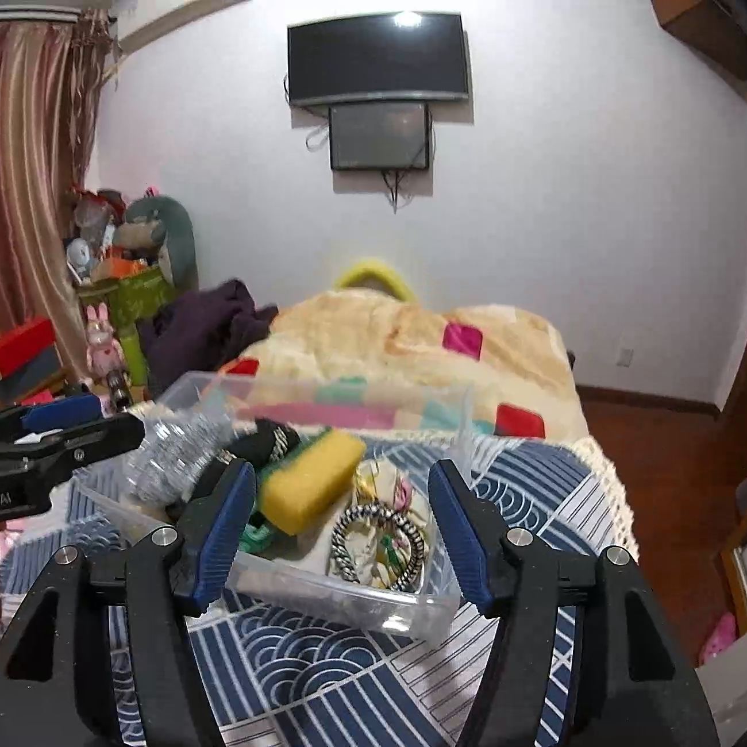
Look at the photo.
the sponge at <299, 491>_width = 3.2 centimetres.
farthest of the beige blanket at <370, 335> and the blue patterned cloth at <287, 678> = The beige blanket.
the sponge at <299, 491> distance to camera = 17.6 centimetres.
